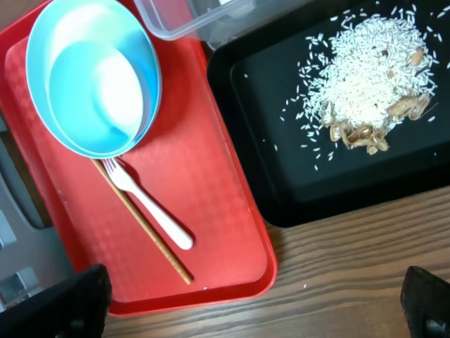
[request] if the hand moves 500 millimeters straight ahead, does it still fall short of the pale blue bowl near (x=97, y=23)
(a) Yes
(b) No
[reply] b
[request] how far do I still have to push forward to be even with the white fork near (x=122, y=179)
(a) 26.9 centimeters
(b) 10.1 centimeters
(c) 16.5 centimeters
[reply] a
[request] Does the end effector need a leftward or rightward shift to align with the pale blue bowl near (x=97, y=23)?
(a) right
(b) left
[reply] b
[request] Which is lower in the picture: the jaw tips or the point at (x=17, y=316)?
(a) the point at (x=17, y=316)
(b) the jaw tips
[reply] a
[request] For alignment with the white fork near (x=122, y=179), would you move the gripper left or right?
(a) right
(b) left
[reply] b
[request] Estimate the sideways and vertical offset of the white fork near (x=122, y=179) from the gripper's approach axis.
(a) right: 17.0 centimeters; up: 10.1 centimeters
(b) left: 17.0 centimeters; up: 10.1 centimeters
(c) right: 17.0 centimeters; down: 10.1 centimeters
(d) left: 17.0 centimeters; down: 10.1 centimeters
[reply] d
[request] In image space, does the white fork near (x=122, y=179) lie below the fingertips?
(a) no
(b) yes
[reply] a
